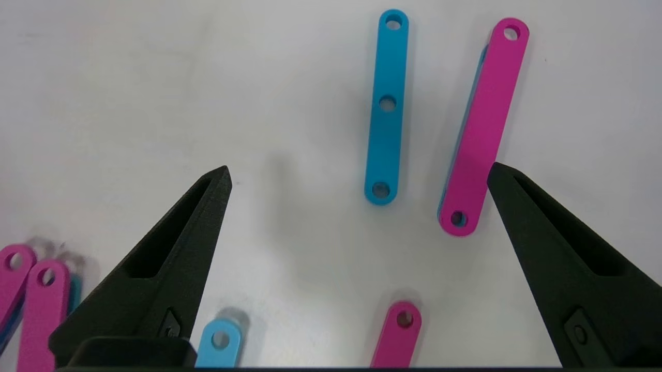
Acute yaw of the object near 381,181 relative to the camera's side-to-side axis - 84°
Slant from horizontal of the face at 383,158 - 2°
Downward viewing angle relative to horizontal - 80°
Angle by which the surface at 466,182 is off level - 1°
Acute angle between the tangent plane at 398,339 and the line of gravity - 88°
